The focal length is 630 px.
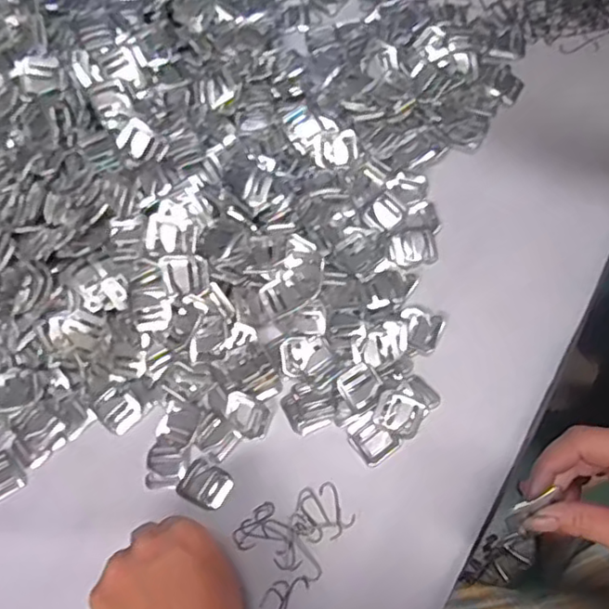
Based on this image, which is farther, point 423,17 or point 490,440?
point 423,17

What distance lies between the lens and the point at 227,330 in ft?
1.597

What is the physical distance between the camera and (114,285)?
505 mm

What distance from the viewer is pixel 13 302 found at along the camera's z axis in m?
0.509

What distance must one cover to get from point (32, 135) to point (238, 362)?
23.7cm

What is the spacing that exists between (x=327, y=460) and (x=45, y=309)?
9.37 inches

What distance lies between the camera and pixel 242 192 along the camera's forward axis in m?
0.523

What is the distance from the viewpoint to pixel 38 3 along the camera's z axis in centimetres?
62.3

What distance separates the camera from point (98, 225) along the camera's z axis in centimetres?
51.2

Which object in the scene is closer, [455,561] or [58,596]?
[455,561]

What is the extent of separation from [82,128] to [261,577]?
373 mm

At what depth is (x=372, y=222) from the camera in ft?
1.716

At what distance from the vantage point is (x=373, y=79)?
57.1cm

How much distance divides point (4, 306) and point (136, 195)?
12.8 centimetres

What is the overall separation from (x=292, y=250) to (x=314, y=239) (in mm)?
25

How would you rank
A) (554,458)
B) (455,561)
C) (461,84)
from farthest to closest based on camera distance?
(461,84) > (455,561) > (554,458)

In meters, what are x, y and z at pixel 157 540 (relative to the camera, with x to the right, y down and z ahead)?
(-0.083, 0.137, 0.357)

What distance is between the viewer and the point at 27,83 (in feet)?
1.838

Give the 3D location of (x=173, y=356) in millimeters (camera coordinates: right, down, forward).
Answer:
(-95, 43, 489)

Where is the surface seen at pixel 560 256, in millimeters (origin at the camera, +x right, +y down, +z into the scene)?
(206, -37, 491)

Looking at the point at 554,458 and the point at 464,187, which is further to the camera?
the point at 464,187

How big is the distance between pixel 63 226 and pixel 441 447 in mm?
322

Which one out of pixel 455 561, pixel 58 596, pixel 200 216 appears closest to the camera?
pixel 455 561
